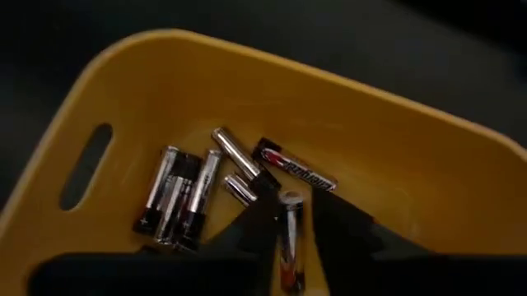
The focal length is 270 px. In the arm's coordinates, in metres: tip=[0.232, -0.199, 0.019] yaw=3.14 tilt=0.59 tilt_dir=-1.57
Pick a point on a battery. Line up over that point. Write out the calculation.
Battery: at (290, 239)
Going straight down, the gripper lands at: (287, 197)
Gap right in the picture ≈ 0.001 m
Gap up in the picture ≈ -0.020 m
Picture right, in the arm's axes = (cos(yaw), sin(yaw)) = (cos(3.14), sin(3.14)) = (-1.000, 0.002)
Picture up, in the arm's axes = (-sin(yaw), cos(yaw)) = (-0.002, -1.000)
Move = gap right * picture right + gap up * picture up = 0.001 * (-1.000, 0.002) + (-0.020) * (-0.002, -1.000) = (-0.001, 0.020) m
Goal = tip + move = (0.232, -0.199) + (-0.001, 0.020) = (0.231, -0.179) m
Distance to move = sqrt((-0.001)^2 + 0.020^2) = 0.02002 m
Lined up before moving (within 0.02 m)? 0.02002 >= 0.02, so no
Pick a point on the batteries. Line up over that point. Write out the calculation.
Batteries: at (183, 196)
Going straight down, the gripper lands at: (287, 197)
Gap right in the picture ≈ -0.052 m
Gap up in the picture ≈ 0.001 m
Picture right, in the arm's axes = (cos(yaw), sin(yaw)) = (cos(3.14), sin(3.14)) = (-1.000, 0.002)
Picture up, in the arm's axes = (-sin(yaw), cos(yaw)) = (-0.002, -1.000)
Move = gap right * picture right + gap up * picture up = -0.052 * (-1.000, 0.002) + 0.001 * (-0.002, -1.000) = (0.052, -0.001) m
Goal = tip + move = (0.232, -0.199) + (0.052, -0.001) = (0.284, -0.200) m
Distance to move = sqrt(0.052^2 + (-0.001)^2) = 0.052 m
Lined up before moving (within 0.02 m)? 0.052 >= 0.02, so no
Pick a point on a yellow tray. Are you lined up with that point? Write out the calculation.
Yellow tray: at (395, 148)
Going straight down, the gripper lands at: (287, 197)
Gap right in the picture ≈ 0.045 m
Gap up in the picture ≈ 0.020 m
Picture right, in the arm's axes = (cos(yaw), sin(yaw)) = (cos(3.14), sin(3.14)) = (-1.000, 0.002)
Picture up, in the arm's axes = (-sin(yaw), cos(yaw)) = (-0.002, -1.000)
Move = gap right * picture right + gap up * picture up = 0.045 * (-1.000, 0.002) + 0.020 * (-0.002, -1.000) = (-0.045, -0.020) m
Goal = tip + move = (0.232, -0.199) + (-0.045, -0.020) = (0.187, -0.219) m
Distance to move = sqrt((-0.045)^2 + (-0.020)^2) = 0.049 m
Lined up (within 0.02 m)? 0.049 >= 0.02, so no
